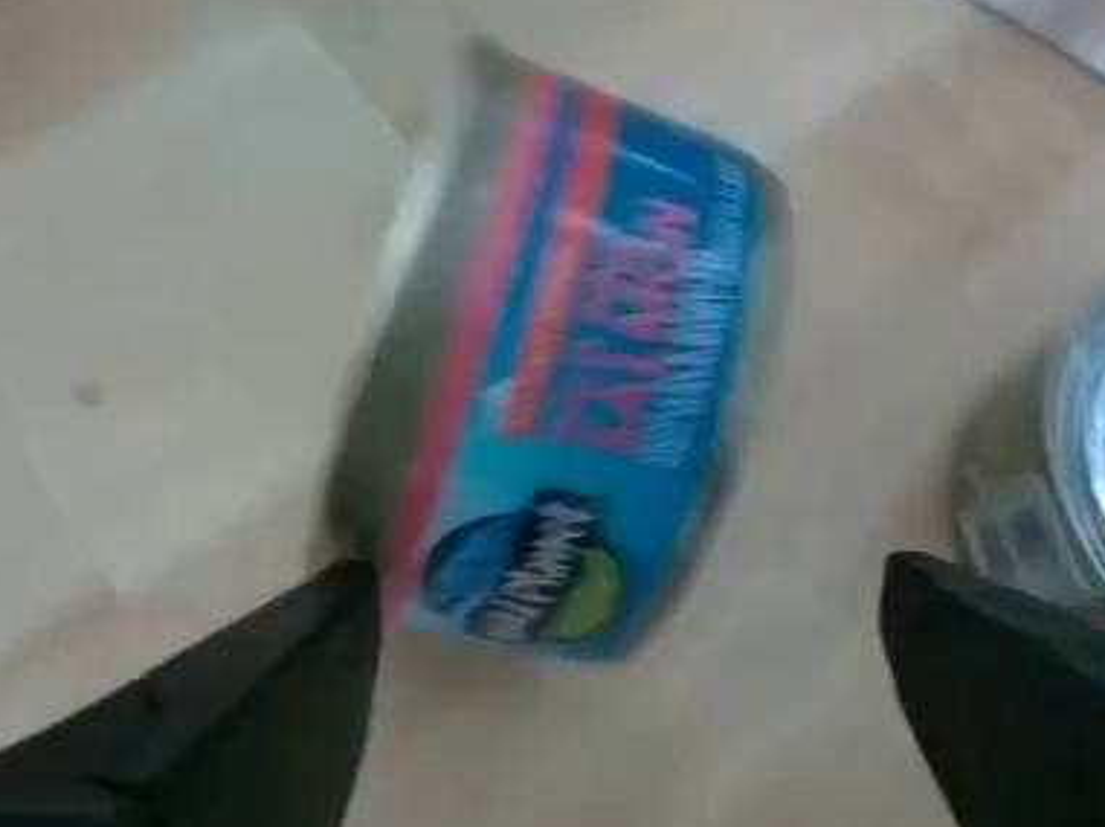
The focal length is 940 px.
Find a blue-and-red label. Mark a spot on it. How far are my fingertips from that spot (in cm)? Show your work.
Where the fingertips would meet: at (628, 586), depth ≈ 11.0 cm
Blue-and-red label: at (575, 401), depth ≈ 10.6 cm
Forward = object depth − fingertip depth = 10.6 − 11.0 = -0.4 cm
Right of the fingertips ≈ -0.6 cm
Down from the fingertips ≈ -2.1 cm
Straight-line distance = √(forward² + right² + down²) = √((-0.4)² + (-0.6)² + (-2.1)²) = 2.2 cm
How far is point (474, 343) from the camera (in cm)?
10.4
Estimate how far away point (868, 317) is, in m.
0.20
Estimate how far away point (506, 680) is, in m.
0.16
